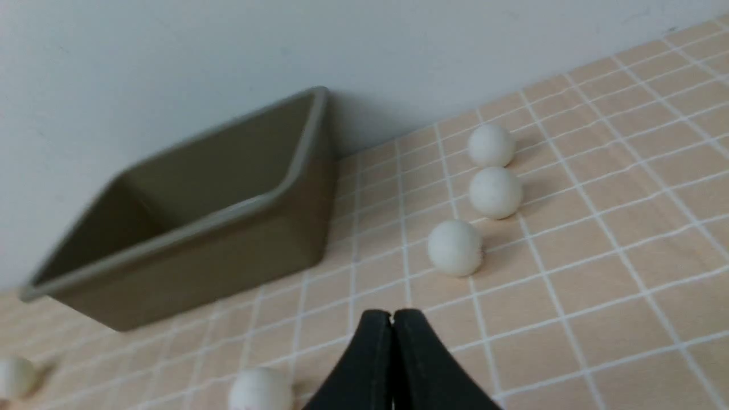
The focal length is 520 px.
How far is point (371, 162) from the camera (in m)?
0.577
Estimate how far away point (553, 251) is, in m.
0.351
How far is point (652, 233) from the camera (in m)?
0.327
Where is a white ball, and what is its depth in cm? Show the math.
Location: (494, 189)
Edge pixels: (469, 193), (522, 193)
Span in the image = 522 - 469 = 53 px
Real span ≈ 3.9 cm
Depth = focal length × real span / span in the image = 520 × 3.9 / 53 = 38.3 cm
